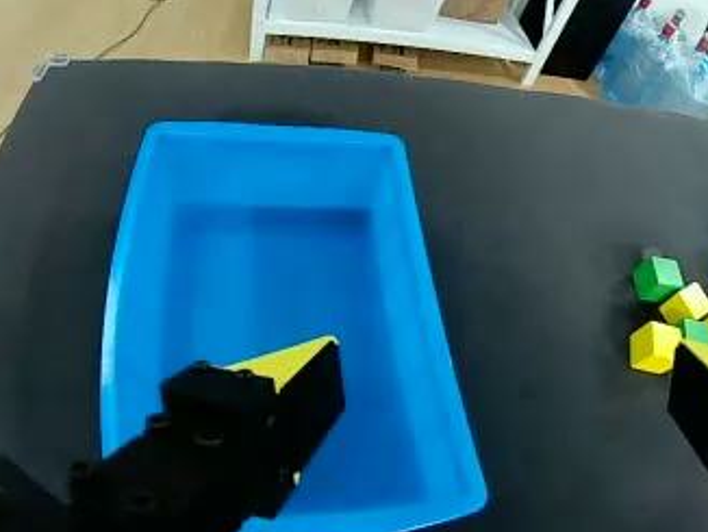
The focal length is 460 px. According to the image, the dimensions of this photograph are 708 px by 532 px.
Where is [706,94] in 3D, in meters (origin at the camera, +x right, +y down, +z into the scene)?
(1.325, -0.634, 1.270)

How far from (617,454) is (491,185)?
0.244 m

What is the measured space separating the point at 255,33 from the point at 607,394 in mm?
1500

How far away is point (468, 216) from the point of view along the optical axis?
354 mm

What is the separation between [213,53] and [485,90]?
1312 mm

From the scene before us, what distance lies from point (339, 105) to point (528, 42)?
5.110 ft

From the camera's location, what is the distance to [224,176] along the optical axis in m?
0.301

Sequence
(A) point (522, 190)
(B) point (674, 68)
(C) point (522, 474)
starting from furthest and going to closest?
1. (B) point (674, 68)
2. (A) point (522, 190)
3. (C) point (522, 474)

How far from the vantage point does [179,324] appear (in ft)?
0.910

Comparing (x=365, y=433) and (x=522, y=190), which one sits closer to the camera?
(x=365, y=433)

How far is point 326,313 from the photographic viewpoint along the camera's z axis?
0.298 meters

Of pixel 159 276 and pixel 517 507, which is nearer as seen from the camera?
pixel 517 507

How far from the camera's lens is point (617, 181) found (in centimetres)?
40.6

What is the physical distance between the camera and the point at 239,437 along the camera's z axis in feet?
0.258

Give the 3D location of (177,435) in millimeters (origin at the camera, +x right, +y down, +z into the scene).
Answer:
(-36, 33, 79)

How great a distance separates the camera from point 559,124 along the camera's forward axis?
43.8 cm

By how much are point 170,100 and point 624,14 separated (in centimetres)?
186.7

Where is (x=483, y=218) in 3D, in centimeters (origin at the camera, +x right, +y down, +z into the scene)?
(10.3, -3.8, 35.4)

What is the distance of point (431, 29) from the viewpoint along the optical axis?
4.877 feet

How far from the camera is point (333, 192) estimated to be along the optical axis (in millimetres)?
321

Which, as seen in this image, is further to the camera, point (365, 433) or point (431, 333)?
point (365, 433)

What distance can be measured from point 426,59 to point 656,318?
154.1 centimetres

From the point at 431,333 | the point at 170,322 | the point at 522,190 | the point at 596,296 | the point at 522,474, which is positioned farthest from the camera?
the point at 522,190
